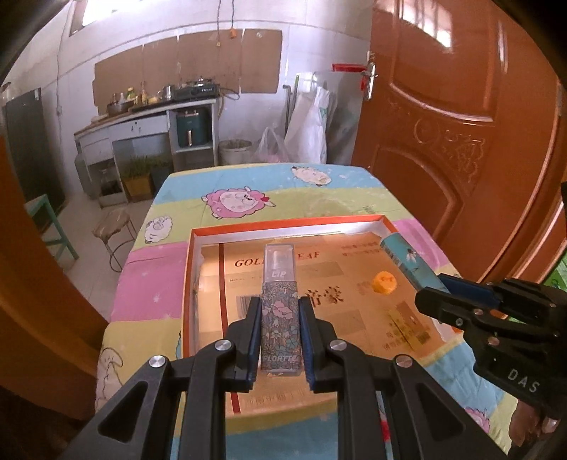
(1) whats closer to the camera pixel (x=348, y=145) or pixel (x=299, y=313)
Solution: pixel (x=299, y=313)
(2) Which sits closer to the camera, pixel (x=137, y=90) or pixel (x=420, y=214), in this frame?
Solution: pixel (x=420, y=214)
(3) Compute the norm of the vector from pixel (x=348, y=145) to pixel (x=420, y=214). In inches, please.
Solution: 37.7
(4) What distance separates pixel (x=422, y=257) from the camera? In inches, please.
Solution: 12.4
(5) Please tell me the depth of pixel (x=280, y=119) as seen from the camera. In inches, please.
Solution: 68.6
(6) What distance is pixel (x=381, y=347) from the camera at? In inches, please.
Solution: 7.9
